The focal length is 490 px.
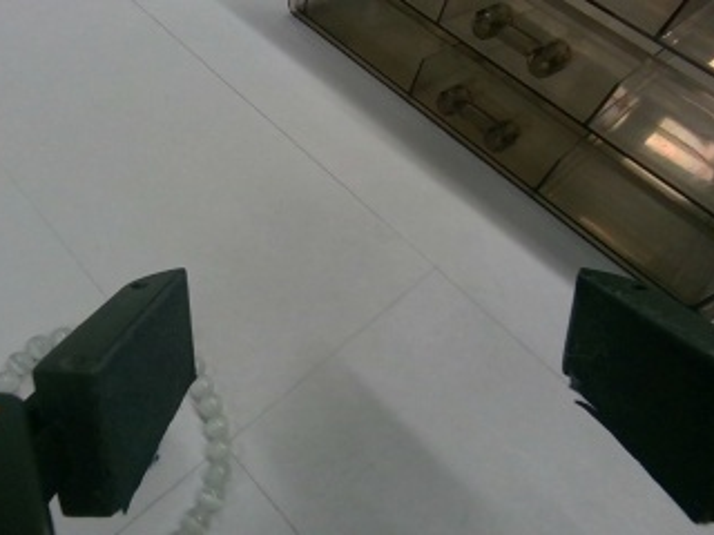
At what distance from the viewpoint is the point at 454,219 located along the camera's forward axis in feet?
0.621

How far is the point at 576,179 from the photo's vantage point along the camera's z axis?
191mm

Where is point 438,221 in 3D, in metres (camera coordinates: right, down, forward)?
(0.031, -0.017, 0.187)

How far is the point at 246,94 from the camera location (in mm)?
203

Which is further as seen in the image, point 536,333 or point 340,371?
point 536,333

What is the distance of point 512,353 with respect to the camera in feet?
0.530

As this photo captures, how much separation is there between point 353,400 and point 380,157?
103mm

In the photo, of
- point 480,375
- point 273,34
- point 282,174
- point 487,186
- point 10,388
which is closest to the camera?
point 10,388

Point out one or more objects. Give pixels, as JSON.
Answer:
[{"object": "white bead bracelet", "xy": [208, 429]}]

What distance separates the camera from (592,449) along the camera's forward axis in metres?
0.149

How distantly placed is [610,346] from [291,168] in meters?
0.131

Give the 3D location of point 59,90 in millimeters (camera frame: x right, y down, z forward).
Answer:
(-114, -68, 180)

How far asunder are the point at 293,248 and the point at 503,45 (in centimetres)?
10.6

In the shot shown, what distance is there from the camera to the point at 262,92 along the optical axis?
0.674 feet

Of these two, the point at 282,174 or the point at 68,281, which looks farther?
the point at 282,174

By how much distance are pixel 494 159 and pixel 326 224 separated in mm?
83

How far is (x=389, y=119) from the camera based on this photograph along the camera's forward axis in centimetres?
21.4

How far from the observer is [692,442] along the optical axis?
70 mm
